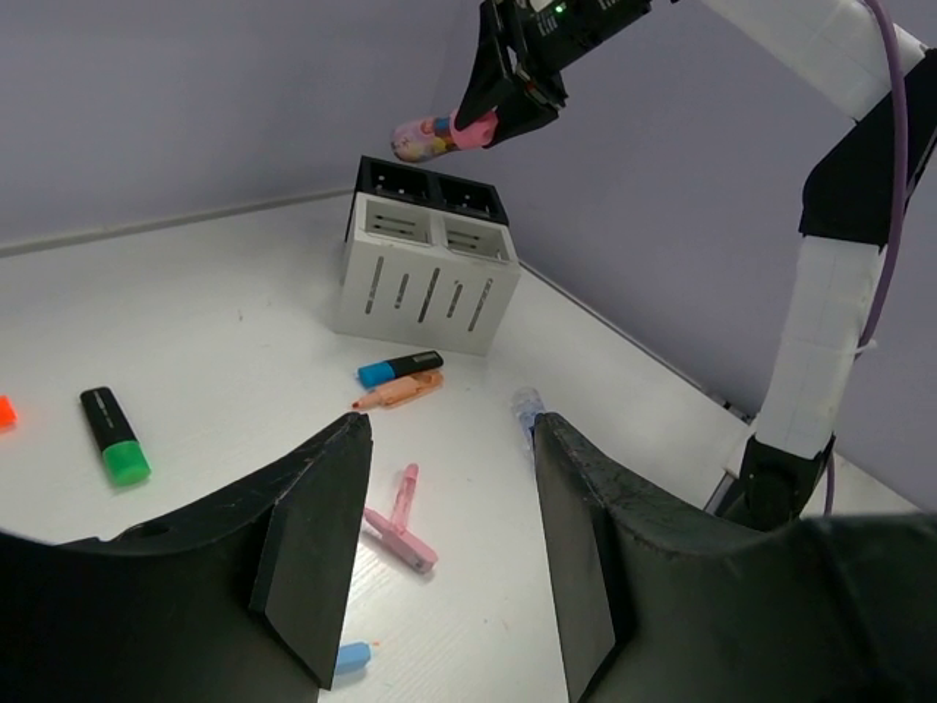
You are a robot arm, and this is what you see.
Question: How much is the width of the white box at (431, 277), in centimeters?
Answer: For the white box at (431, 277), the width is 18.9 centimeters.

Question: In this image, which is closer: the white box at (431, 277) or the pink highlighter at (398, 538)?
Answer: Looking at the white box at (431, 277) and the pink highlighter at (398, 538), what sits nearer the lens is the pink highlighter.

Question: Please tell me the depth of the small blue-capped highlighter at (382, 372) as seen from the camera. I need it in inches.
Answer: The distance from the camera to the small blue-capped highlighter at (382, 372) is 24.2 inches.

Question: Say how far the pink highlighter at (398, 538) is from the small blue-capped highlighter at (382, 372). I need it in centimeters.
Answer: Going straight from the pink highlighter at (398, 538) to the small blue-capped highlighter at (382, 372) covers 20.0 centimeters.

